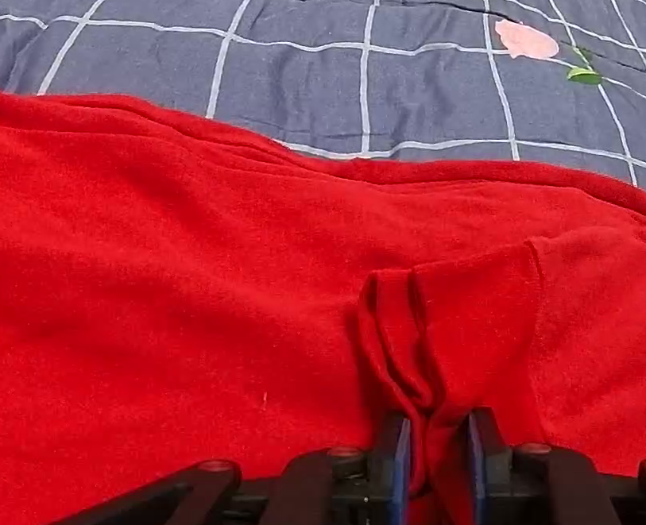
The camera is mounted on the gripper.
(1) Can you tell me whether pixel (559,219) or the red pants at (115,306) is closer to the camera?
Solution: The red pants at (115,306)
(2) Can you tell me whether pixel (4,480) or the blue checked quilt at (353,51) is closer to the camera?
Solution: Pixel (4,480)
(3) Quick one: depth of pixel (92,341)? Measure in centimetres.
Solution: Approximately 14.8 cm
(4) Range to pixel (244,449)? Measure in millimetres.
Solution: Approximately 145 mm
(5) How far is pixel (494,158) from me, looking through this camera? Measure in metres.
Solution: Approximately 0.238 m
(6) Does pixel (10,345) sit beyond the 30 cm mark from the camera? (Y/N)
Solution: N
